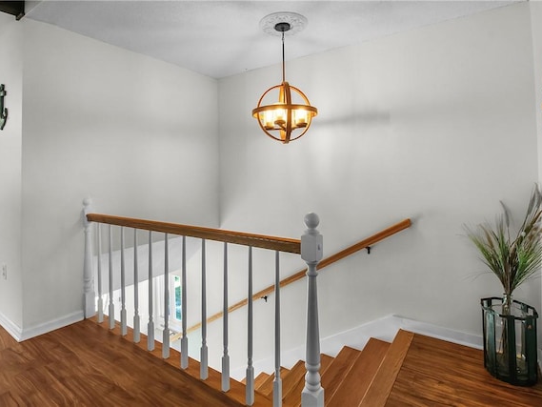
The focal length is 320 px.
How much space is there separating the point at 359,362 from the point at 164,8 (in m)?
2.96

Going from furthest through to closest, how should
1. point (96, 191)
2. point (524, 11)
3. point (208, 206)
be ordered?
point (208, 206)
point (96, 191)
point (524, 11)

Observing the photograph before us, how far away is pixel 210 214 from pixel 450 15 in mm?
2944

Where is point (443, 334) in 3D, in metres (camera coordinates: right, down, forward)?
(1.33, 1.01, 2.49)

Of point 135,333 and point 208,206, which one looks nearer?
point 135,333

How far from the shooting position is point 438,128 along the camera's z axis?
2.50 metres

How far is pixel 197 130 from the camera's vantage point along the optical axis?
366cm

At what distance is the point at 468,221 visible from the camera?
240 centimetres

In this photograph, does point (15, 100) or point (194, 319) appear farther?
point (194, 319)

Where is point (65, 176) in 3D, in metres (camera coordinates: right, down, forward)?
(-1.64, -0.21, 2.56)

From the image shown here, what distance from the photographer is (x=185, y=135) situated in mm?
3526

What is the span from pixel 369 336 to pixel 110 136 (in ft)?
9.41

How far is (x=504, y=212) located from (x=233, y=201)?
259 cm

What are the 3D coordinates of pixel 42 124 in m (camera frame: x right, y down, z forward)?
(-1.73, -0.60, 2.43)

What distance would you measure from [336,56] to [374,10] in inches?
26.9

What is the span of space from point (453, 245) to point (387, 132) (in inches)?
40.8

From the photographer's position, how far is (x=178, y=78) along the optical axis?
3.43 metres

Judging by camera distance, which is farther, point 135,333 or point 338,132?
point 338,132

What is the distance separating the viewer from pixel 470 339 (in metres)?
2.38

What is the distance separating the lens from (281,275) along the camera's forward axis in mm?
3397

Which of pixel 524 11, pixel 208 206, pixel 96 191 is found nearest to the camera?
pixel 524 11

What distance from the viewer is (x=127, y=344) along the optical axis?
2.30 m

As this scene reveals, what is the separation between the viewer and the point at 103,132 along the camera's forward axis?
9.19ft
